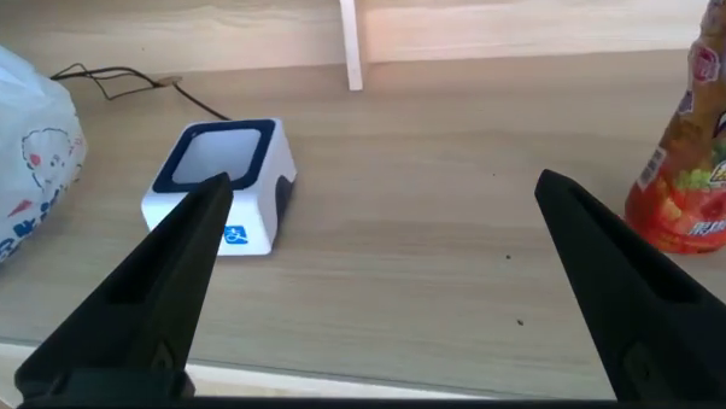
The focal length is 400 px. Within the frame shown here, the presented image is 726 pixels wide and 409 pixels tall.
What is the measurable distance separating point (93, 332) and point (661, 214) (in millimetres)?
315

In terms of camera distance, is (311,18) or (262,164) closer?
(262,164)

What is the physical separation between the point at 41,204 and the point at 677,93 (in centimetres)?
61.1

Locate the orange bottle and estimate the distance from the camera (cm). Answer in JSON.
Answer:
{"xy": [697, 164], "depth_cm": 23.5}

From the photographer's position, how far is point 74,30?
0.61 metres

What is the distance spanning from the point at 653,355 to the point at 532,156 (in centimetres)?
30.8

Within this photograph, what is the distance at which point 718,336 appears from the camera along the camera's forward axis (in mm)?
68

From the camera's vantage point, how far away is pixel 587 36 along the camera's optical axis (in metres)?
0.47

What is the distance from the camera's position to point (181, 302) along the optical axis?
85 millimetres

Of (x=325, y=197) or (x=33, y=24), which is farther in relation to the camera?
(x=33, y=24)

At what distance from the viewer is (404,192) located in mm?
344

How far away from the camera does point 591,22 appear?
463 mm

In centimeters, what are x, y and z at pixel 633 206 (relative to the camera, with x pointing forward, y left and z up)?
(28.5, -19.6, -0.2)

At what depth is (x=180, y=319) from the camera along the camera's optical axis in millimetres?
85

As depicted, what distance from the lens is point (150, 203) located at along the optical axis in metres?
0.27

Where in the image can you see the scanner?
(221, 190)

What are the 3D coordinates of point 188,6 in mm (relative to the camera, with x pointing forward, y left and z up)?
(548, 246, 279)

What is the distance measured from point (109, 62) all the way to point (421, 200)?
601 millimetres

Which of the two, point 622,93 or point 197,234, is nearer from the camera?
point 197,234
